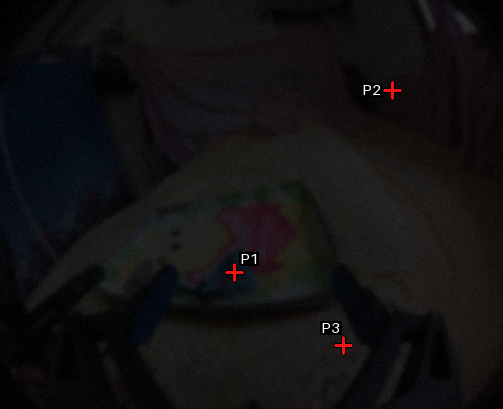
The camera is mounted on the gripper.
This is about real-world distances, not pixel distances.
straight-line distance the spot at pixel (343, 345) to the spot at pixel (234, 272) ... 140 mm.
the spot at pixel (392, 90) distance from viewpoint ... 865 mm.
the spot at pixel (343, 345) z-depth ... 132 mm.
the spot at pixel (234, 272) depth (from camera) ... 210 mm.
